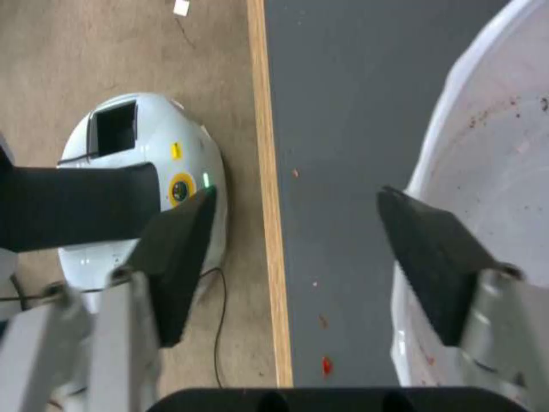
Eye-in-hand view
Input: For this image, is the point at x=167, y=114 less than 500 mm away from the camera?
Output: No.
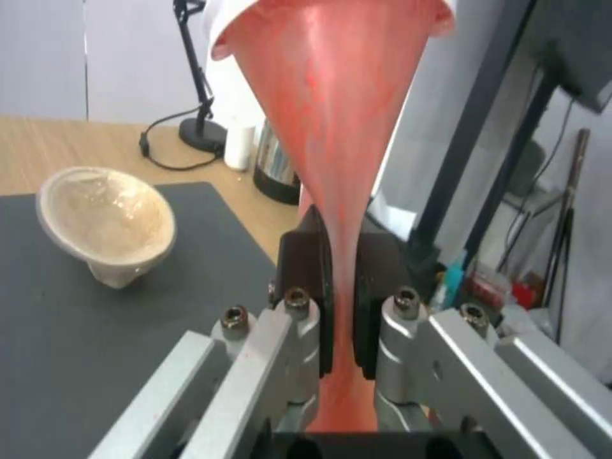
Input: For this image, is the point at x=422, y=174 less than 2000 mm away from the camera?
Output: Yes.
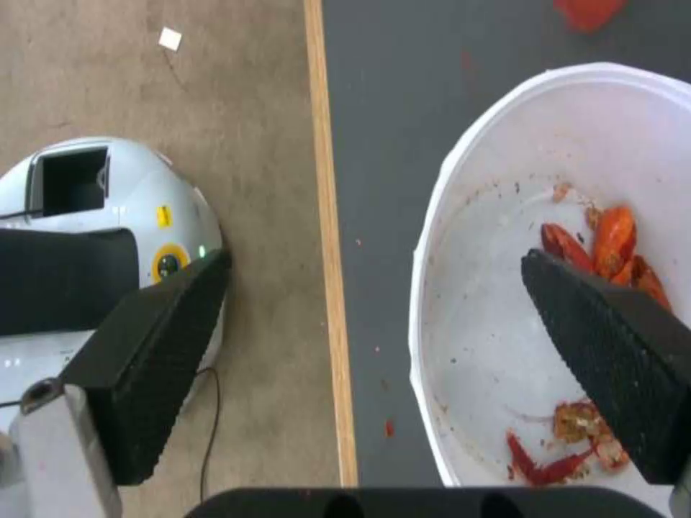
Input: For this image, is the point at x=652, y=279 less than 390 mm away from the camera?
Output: Yes.
